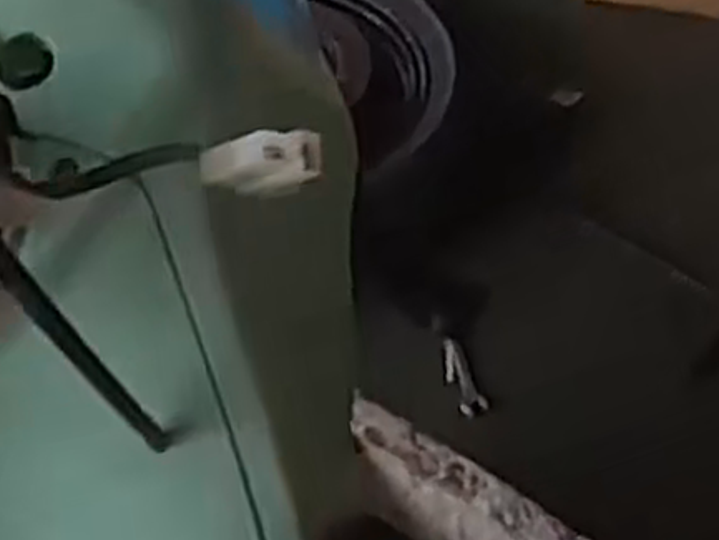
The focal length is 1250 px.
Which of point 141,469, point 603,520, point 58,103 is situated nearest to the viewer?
point 58,103

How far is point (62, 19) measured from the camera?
17.33 inches

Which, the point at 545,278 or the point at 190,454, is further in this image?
the point at 545,278

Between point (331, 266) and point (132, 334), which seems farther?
point (331, 266)

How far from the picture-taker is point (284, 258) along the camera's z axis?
492 mm

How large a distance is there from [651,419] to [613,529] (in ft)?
0.31

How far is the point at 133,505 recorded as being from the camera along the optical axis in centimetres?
48.8

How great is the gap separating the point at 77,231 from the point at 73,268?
0.047 ft

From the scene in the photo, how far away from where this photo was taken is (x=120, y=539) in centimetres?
49.3

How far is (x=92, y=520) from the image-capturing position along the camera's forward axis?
492 millimetres

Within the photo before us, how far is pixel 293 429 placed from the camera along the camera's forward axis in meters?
0.49

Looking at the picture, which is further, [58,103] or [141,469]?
[141,469]

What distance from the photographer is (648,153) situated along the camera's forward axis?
1.27 meters

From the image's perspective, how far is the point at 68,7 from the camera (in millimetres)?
441

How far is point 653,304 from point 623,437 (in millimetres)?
112

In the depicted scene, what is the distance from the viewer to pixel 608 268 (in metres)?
1.03

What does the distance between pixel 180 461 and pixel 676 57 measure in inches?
37.27

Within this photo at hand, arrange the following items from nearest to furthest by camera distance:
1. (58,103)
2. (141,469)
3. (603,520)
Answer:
(58,103) < (141,469) < (603,520)

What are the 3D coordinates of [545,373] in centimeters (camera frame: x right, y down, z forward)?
(15.5, 8.6, 103.6)

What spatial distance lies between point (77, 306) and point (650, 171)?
91.1 cm

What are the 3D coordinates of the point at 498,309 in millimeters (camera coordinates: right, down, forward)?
(118, 34, 1057)

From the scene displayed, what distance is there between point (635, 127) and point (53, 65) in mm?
951

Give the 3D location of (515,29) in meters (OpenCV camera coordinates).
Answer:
(0.175, -0.272, 1.387)
